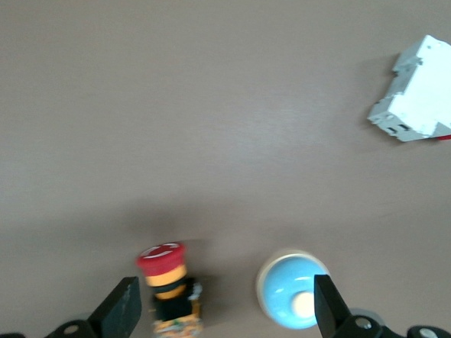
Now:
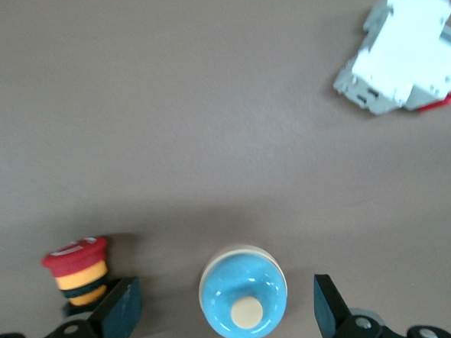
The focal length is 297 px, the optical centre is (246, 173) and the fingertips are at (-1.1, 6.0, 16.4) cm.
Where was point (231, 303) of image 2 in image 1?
[289, 298]
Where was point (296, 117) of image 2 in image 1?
[337, 143]
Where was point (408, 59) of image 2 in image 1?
[433, 101]
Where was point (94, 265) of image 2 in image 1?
[178, 267]
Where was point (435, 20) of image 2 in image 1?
out of view
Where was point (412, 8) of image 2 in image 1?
[437, 60]
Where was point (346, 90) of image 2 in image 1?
[380, 123]
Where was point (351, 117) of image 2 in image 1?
[382, 143]
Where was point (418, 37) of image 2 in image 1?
[441, 83]
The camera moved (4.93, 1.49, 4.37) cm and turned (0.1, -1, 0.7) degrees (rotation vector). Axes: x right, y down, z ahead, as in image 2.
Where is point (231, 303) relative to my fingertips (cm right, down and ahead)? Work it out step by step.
Match in image 1: (289, 298)
Lens distortion: small
With the camera's turn undone = (289, 298) rotated by (-0.1, 1, -0.7) degrees = (296, 298)
Parallax in x = 296 − 231 = 65 px
Pixels from centre = 296 − 246 = 50 px
Depth = (focal length × move right − pixels from centre × move ahead) / parallax = (297 × 4.93 − 50 × 4.37) / 65 = (1464.21 − 218.5) / 65 = 1245.71 / 65 = 19.2 cm
Right of the camera = (x − centre x) × depth / focal length = (231 − 246) × 19.2 / 297 = -1.0 cm
Down from the camera = (y − centre y) × depth / focal length = (303 − 173) × 19.2 / 297 = 8.4 cm
Offset = (right, down, depth) − fingertips = (-1.0, 8.4, 19.2) − (-1.1, 6.0, 16.4) = (0.1, 2.4, 2.8) cm
Would the fingertips close on that exact spot? no
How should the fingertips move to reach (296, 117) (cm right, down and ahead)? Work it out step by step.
Match in image 1: (337, 143)
Lens distortion: small
With the camera's turn undone = (337, 143) rotated by (-0.1, 1, -0.7) degrees = (342, 142)
Parallax in x = 342 − 296 = 46 px
Pixels from centre = 342 − 246 = 96 px
Depth = (focal length × move right − pixels from centre × move ahead) / parallax = (297 × 4.93 − 96 × 4.37) / 46 = (1464.21 − 419.52) / 46 = 1044.69 / 46 = 22.7 cm
Right of the camera = (x − centre x) × depth / focal length = (296 − 246) × 22.7 / 297 = 3.8 cm
Down from the camera = (y − centre y) × depth / focal length = (117 − 173) × 22.7 / 297 = -4.3 cm
Offset = (right, down, depth) − fingertips = (3.8, -4.3, 22.7) − (-1.1, 6.0, 16.4) = (4.9, -10.3, 6.3) cm
Would the fingertips close on that exact spot? no
